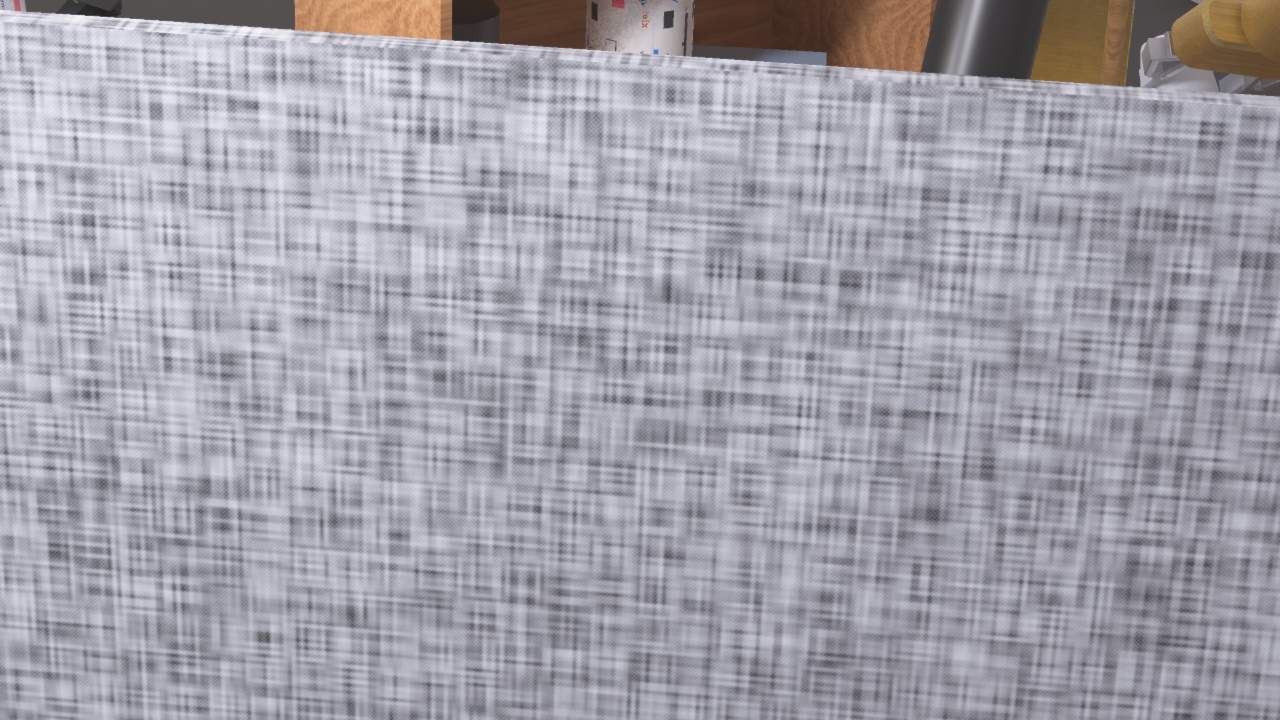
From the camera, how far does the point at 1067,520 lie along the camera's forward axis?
1650 mm

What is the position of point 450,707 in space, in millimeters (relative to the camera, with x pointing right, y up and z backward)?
(-118, -216, -1747)

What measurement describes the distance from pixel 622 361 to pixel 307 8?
62.6 cm

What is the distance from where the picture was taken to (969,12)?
1984 millimetres

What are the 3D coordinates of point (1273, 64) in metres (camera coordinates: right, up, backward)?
(0.529, 0.247, -2.344)

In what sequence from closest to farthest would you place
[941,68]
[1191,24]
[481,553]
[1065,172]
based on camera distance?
[1065,172] < [481,553] < [941,68] < [1191,24]

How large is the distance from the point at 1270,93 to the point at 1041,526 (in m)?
4.184

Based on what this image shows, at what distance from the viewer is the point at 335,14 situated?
2.115 metres

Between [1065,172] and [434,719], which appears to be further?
[434,719]

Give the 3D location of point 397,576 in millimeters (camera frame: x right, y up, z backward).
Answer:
(-148, -132, -1712)

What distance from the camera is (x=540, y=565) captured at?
1.698 meters

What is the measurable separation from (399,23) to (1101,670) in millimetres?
721

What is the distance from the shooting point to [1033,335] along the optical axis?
1.603 meters

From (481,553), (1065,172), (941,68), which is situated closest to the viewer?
(1065,172)

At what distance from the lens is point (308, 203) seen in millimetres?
1614

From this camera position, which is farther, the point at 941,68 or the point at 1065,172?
the point at 941,68

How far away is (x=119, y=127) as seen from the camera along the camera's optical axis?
1.607 m

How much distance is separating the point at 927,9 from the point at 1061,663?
78.9 centimetres

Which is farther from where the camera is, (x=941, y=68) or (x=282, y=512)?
(x=941, y=68)

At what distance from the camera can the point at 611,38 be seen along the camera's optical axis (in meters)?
2.196

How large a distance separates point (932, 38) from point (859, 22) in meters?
0.387

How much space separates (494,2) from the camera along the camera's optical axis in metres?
2.189

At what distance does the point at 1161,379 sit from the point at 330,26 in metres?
0.789
